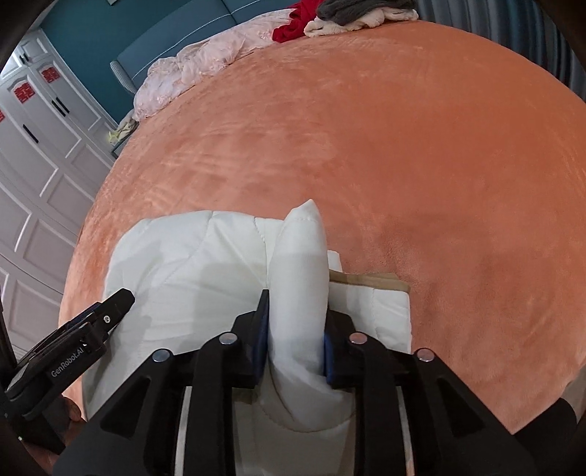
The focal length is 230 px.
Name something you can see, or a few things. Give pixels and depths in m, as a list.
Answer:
- tan lining strip (366, 281): 0.114 m

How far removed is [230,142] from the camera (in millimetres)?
347

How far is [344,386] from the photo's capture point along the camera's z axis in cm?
6.7

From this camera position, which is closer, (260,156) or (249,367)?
(249,367)

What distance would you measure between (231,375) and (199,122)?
588 mm

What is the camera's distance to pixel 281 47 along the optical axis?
2.383 feet

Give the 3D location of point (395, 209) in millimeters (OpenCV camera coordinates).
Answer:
(84, -23, 173)

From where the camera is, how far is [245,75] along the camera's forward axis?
0.601m

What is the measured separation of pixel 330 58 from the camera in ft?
1.419

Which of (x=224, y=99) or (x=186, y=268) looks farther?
(x=224, y=99)

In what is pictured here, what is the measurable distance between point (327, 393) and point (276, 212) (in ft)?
0.571

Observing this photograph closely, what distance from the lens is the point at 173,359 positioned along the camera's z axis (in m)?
0.064

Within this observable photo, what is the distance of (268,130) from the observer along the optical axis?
318mm

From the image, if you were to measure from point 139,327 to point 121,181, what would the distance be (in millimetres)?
682

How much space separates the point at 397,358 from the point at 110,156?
7.239 feet

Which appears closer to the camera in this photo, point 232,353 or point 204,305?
point 232,353

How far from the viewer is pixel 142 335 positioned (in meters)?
0.120

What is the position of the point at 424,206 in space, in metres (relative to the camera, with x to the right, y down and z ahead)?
(0.109, -0.025, 0.163)
